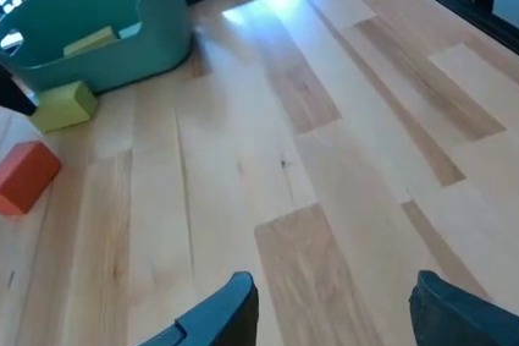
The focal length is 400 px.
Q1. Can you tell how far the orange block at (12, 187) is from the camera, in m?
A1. about 0.325 m

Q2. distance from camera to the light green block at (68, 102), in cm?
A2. about 39.5 cm

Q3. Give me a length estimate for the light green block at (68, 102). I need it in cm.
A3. about 6.3 cm

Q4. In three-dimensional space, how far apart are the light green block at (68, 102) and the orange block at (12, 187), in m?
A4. about 0.116 m

